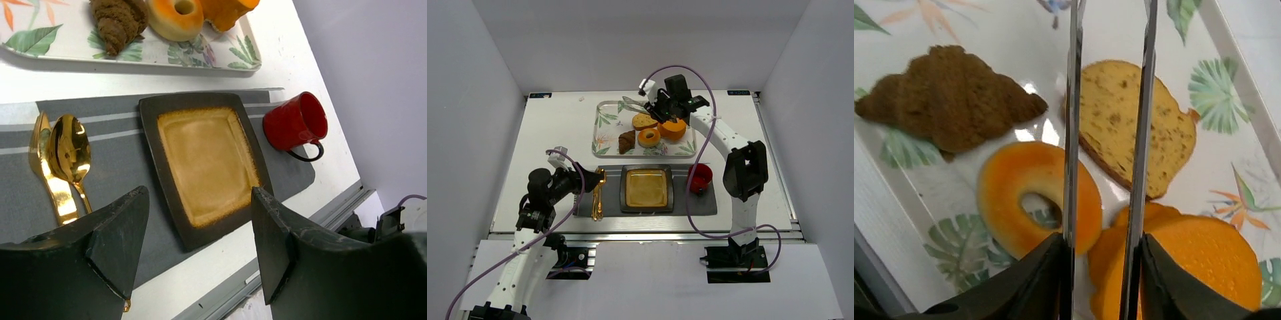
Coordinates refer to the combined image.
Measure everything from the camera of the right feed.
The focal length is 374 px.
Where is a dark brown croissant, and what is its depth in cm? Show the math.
Pixel: (946, 98)
Endpoints: (934, 144), (973, 54)
Size in pixels = √((973 - 934)² + (144 - 54)²) = 98 px
True size ≈ 6.6 cm
Distance from the camera = focal length × true size / size in pixels = 374 × 6.6 / 98 = 25.2 cm
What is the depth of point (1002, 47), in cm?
29.1
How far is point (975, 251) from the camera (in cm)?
28.8
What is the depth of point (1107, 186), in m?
0.309
